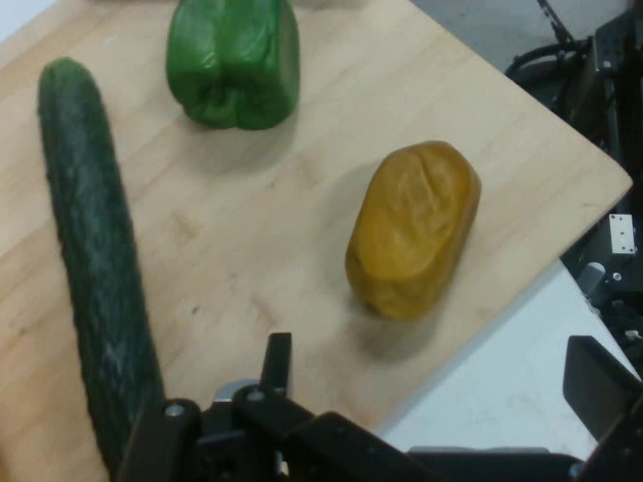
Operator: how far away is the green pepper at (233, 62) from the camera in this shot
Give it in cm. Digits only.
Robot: 31.7
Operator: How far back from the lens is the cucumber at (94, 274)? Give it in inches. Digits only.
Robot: 12.0
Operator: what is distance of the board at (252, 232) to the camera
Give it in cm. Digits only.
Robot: 34.3
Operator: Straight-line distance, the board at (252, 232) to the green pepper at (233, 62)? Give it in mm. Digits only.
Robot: 91
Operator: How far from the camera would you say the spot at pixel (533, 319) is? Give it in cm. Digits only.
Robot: 32.0
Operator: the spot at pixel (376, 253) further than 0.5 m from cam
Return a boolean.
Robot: false
